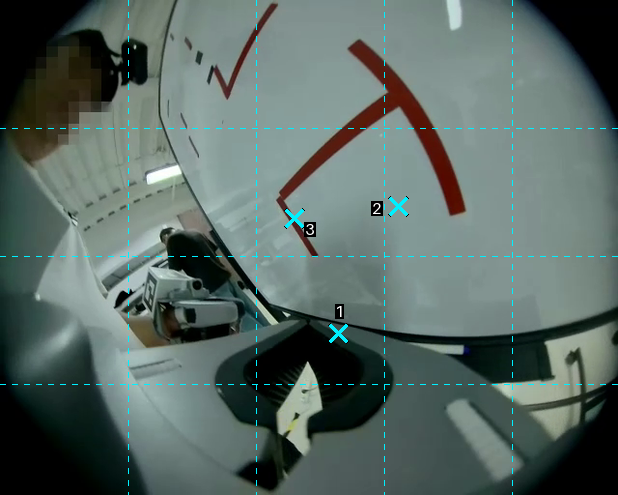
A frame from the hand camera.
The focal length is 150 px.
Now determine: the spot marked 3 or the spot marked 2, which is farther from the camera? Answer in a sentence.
Of the spot marked 3 and the spot marked 2, the more remote from the camera is the spot marked 3.
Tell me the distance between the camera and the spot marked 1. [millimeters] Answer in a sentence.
The spot marked 1 appears at a camera distance of 84 mm.
